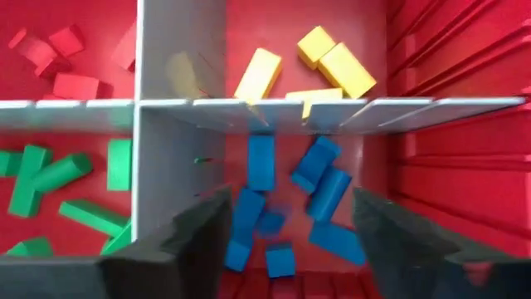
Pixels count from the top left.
To decrease the gap between the green block at x=80, y=210 and the blue block at x=260, y=149 by moving only the green block at x=80, y=210, do I sweep it left or right in the image?
Right

Were this image turned on its side counterclockwise, would the blue block at x=260, y=149 be shown above or below the green block at x=80, y=210?
Above

